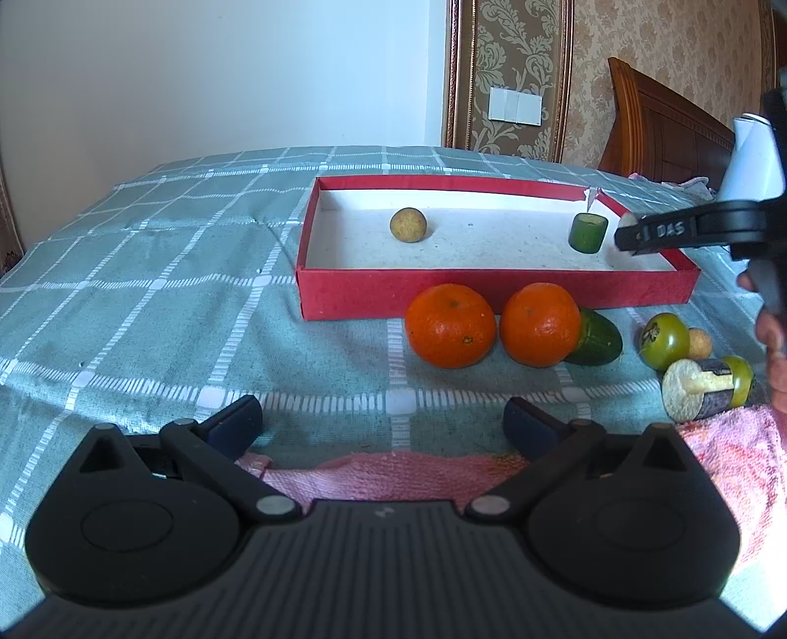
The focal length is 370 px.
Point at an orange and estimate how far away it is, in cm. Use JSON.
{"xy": [449, 322], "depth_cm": 16.5}
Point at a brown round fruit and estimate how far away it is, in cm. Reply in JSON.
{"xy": [408, 222], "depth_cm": 27.3}
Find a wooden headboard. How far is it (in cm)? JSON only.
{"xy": [662, 138], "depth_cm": 92.7}
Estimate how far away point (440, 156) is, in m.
0.572
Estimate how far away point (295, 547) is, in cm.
4.8
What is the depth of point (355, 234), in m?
0.300
